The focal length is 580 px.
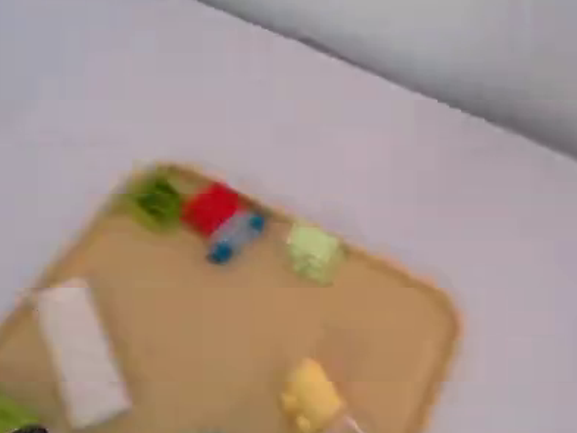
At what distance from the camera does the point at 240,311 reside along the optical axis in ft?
1.280

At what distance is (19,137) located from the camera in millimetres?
477

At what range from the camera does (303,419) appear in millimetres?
345

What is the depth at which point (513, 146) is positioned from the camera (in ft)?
1.558

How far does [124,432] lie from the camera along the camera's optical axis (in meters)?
0.347

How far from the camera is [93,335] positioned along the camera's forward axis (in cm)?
37.0

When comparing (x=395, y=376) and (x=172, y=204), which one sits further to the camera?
(x=172, y=204)

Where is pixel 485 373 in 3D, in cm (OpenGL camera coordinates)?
(13.1, -10.5, -36.8)

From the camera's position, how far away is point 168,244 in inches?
16.49

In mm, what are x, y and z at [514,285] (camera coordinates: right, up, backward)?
(164, -50, -403)

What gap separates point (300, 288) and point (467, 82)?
9.75 inches

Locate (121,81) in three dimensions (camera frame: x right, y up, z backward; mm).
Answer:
(-143, 116, -511)

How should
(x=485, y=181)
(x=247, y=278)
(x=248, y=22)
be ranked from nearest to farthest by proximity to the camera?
(x=247, y=278), (x=485, y=181), (x=248, y=22)

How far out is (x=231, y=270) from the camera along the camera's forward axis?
40.7 centimetres

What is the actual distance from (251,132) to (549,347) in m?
0.282

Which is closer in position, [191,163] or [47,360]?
[47,360]

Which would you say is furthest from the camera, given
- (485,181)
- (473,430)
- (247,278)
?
(485,181)

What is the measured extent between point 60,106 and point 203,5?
171 millimetres

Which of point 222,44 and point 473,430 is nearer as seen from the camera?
point 473,430

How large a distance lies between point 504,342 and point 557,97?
0.219 metres

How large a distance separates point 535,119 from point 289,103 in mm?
215

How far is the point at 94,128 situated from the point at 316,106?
0.183 metres

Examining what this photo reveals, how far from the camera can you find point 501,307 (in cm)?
39.4
